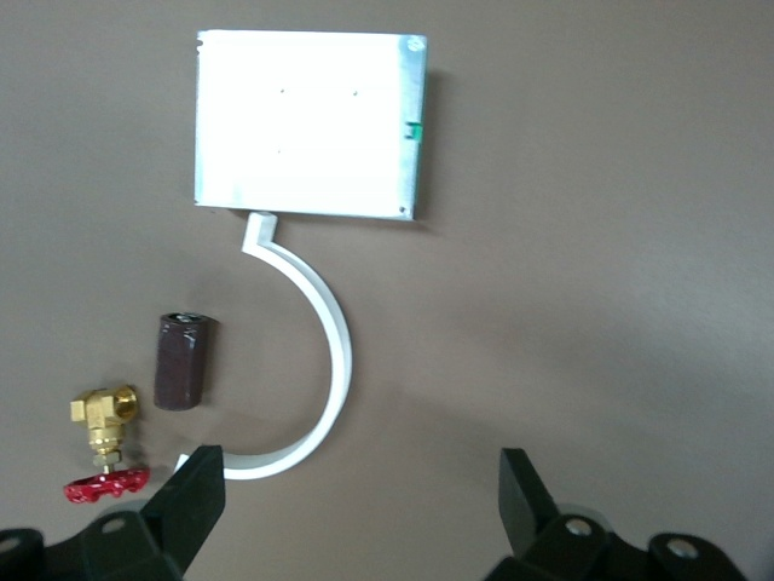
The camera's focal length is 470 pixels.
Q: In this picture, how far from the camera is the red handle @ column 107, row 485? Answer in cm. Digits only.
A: 30.9
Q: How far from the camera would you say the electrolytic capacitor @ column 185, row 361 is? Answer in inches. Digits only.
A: 12.2
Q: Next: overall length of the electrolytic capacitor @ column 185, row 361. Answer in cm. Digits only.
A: 6.5
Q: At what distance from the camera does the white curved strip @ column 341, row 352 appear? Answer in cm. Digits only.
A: 29.4
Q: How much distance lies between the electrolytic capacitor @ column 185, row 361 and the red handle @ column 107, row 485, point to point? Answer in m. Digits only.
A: 0.099
